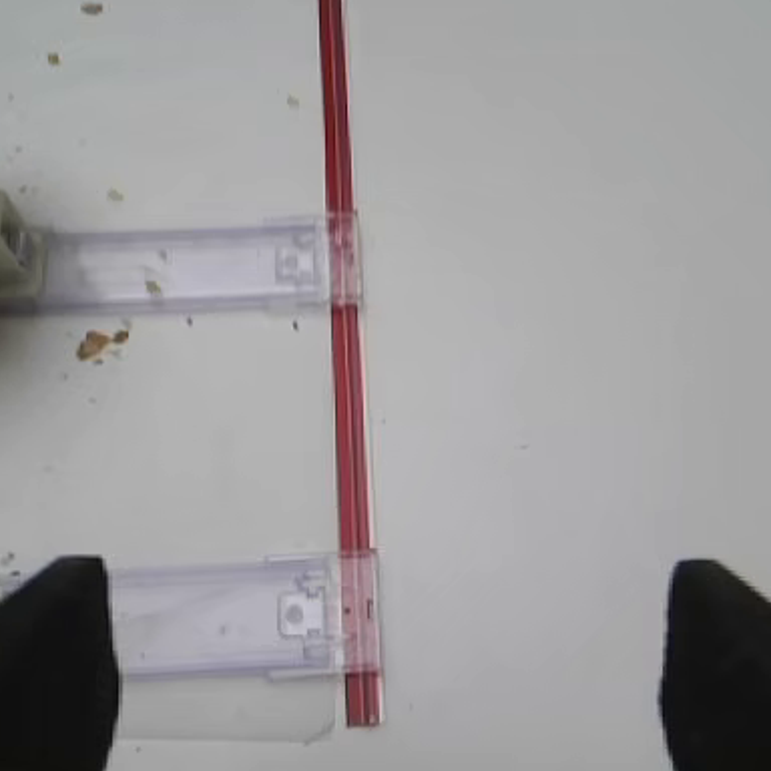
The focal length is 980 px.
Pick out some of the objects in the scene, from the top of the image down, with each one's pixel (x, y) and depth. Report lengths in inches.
brown crumb: [93, 344], 14.0 in
clear plastic holder: [280, 617], 12.4 in

